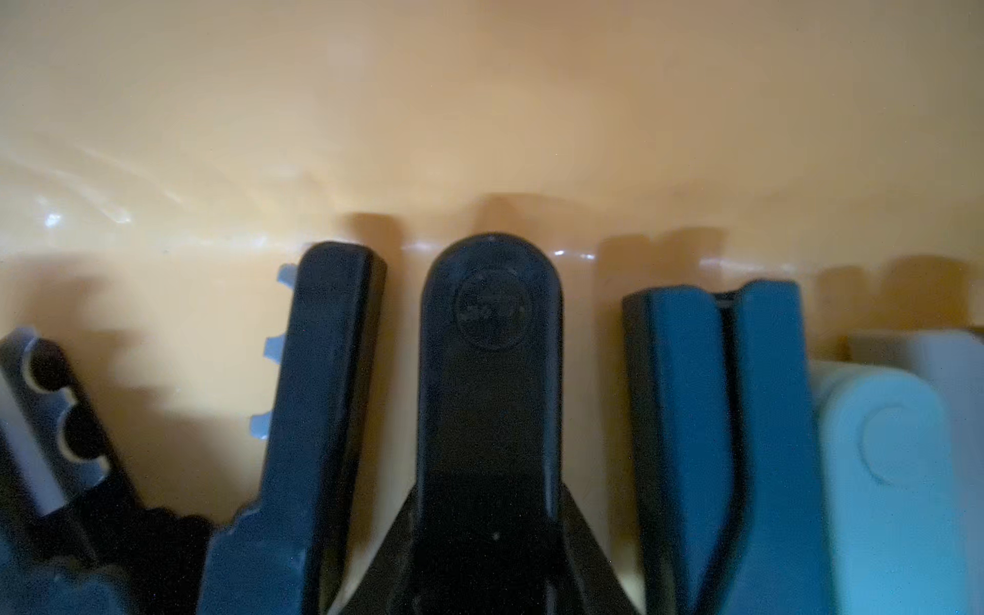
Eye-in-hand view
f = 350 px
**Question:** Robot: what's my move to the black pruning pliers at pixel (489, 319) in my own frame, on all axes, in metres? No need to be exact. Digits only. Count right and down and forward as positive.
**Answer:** [+0.00, -0.05, +0.00]

